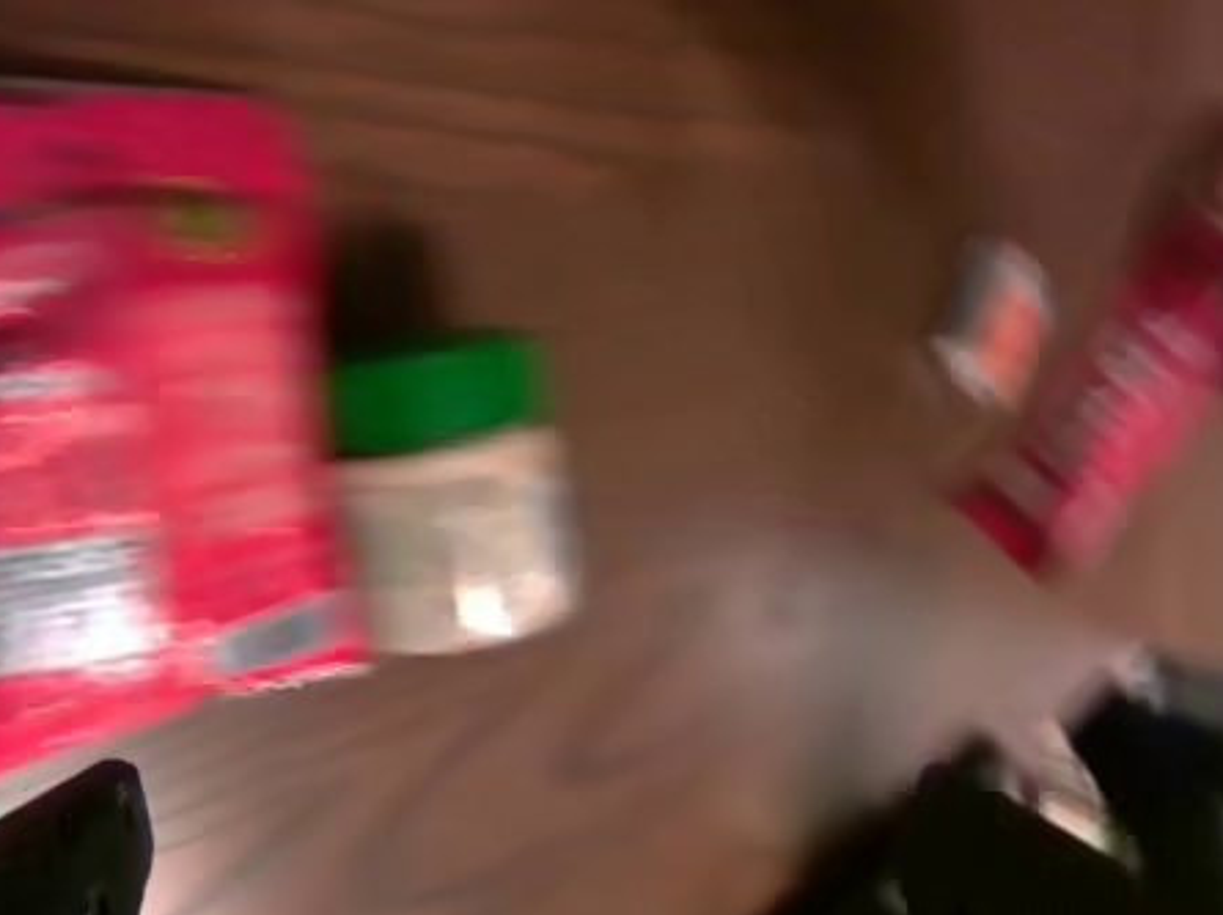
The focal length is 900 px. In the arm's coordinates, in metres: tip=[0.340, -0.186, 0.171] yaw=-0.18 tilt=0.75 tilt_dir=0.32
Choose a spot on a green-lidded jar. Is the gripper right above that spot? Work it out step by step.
Green-lidded jar: pixel (446, 443)
Where the gripper would land: (114, 574)
Error right in the picture ≈ 0.075 m
Error up in the picture ≈ 0.030 m
Picture right, in the arm's axes = (cos(yaw), sin(yaw)) = (cos(-0.18), sin(-0.18)) = (0.984, -0.179)
Picture up, in the arm's axes = (-sin(yaw), cos(yaw)) = (0.179, 0.984)
Move = error right · picture right + error up · picture up = 0.075 · (0.984, -0.179) + 0.030 · (0.179, 0.984) = (0.079, 0.016) m
New position = tip + move = (0.340, -0.186) + (0.079, 0.016) = (0.419, -0.170) m
Distance to move = √(0.079² + 0.016²) = 0.081 m
Lined up (within 0.02 m)? 0.081 ≥ 0.02, so no
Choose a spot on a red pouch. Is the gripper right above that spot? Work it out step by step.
Red pouch: pixel (61, 223)
Where the gripper would land: (114, 574)
Error right in the picture ≈ -0.006 m
Error up in the picture ≈ 0.080 m
Picture right, in the arm's axes = (cos(yaw), sin(yaw)) = (cos(-0.18), sin(-0.18)) = (0.984, -0.179)
Picture up, in the arm's axes = (-sin(yaw), cos(yaw)) = (0.179, 0.984)
Move = error right · picture right + error up · picture up = -0.006 · (0.984, -0.179) + 0.080 · (0.179, 0.984) = (0.008, 0.080) m
New position = tip + move = (0.340, -0.186) + (0.008, 0.080) = (0.348, -0.106) m
Distance to move = √(0.008² + 0.080²) = 0.080 m
Lined up (within 0.02 m)? 0.080 ≥ 0.02, so no
